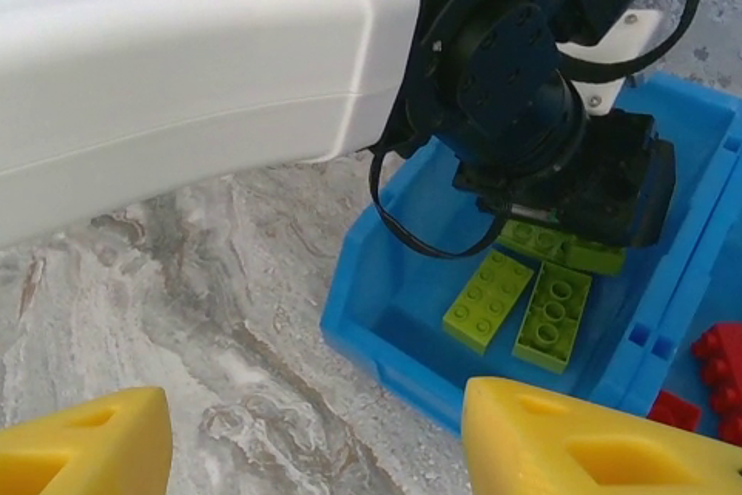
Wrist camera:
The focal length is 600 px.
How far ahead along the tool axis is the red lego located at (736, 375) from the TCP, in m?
About 0.185 metres
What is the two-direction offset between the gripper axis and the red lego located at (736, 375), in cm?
Right 23.8 centimetres and down 16.7 centimetres
